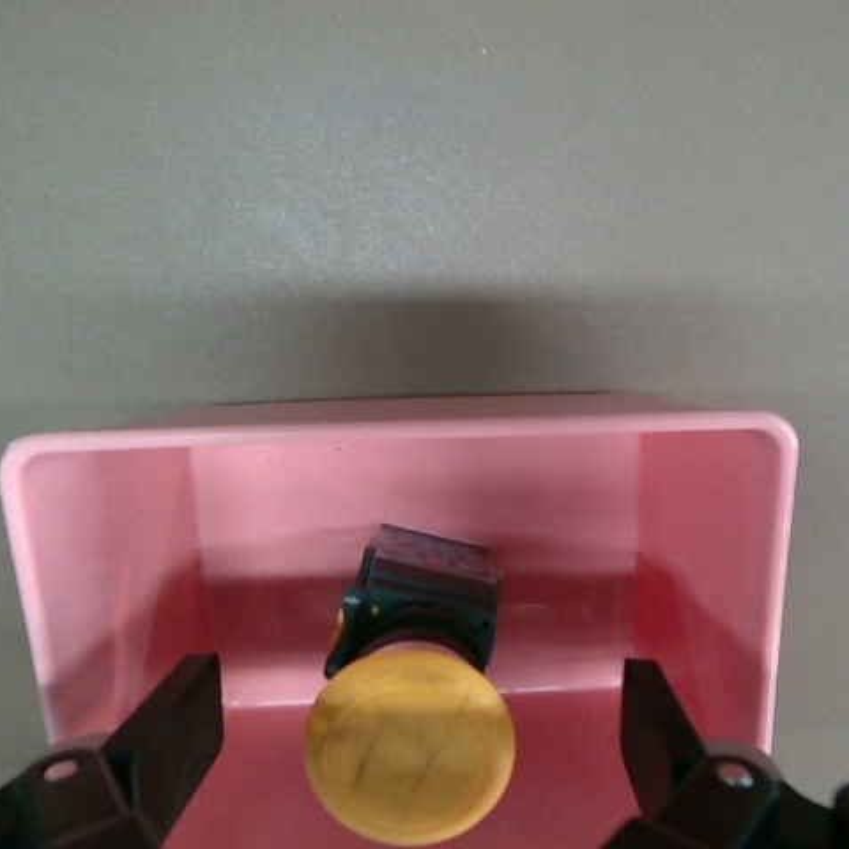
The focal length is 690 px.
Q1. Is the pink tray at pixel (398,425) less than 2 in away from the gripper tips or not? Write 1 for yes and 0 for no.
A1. 0

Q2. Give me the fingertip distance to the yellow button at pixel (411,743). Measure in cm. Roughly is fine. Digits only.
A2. 4

